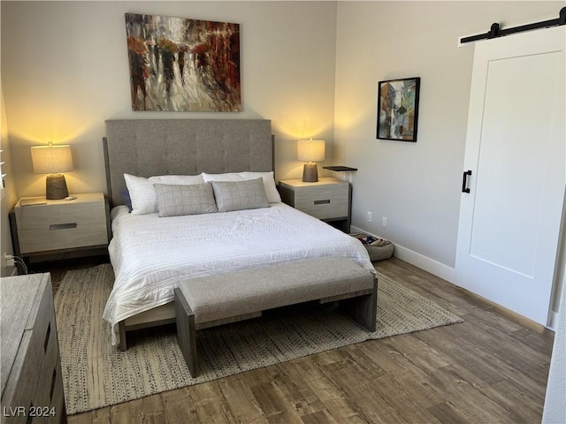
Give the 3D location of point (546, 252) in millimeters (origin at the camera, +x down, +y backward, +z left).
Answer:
(275, -2871, -1804)

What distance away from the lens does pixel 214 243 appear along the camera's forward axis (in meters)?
3.04

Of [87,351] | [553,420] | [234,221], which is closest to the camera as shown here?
[553,420]

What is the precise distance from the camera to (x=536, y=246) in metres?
2.95

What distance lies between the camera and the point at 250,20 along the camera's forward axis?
463 centimetres

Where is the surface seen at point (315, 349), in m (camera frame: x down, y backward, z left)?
(0.88, -2.70, -0.21)

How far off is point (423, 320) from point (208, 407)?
66.3 inches

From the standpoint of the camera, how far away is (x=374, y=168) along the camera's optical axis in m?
4.64

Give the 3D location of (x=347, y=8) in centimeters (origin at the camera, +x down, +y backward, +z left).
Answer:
(-233, -481, -73)

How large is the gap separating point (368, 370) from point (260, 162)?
292 cm

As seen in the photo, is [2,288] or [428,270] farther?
[428,270]

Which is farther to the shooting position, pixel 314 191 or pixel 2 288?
pixel 314 191

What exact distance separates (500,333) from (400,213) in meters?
1.68

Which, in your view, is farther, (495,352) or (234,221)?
(234,221)

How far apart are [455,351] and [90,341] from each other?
7.76 ft

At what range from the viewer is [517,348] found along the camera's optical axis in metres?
2.70

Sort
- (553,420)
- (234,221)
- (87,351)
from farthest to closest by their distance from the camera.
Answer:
1. (234,221)
2. (87,351)
3. (553,420)

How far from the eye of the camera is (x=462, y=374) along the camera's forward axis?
244 cm

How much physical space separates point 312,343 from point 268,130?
277 centimetres

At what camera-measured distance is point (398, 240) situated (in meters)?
4.41

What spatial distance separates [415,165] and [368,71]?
126 centimetres

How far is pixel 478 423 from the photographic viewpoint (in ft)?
6.75

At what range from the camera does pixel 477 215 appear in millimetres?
3395
